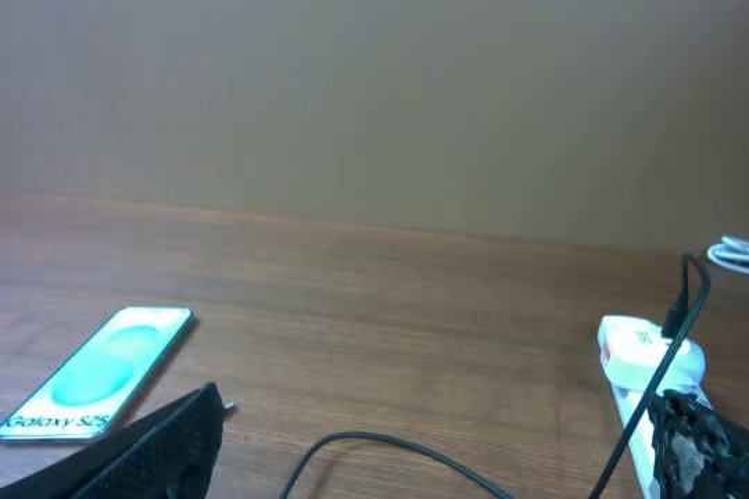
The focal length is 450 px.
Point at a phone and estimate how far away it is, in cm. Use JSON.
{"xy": [72, 409], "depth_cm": 30.6}
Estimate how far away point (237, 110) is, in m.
0.596
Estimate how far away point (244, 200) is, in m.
0.653
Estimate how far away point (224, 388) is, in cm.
34.3
